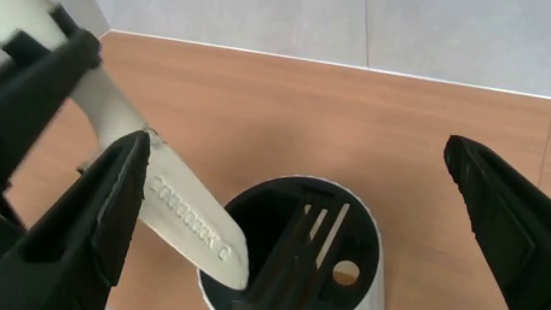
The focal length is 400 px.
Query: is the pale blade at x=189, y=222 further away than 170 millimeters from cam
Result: yep
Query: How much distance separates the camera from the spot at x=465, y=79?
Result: approx. 649 millimeters
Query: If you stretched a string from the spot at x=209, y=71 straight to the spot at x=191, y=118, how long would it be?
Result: approx. 150 millimeters
